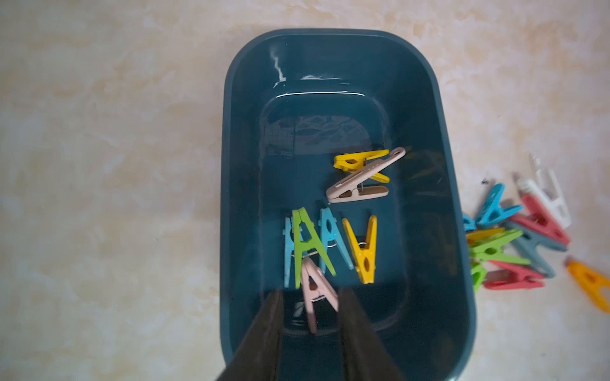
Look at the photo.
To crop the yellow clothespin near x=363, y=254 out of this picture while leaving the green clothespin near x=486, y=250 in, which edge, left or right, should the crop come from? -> left
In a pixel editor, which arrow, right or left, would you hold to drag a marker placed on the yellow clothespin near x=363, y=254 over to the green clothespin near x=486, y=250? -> right
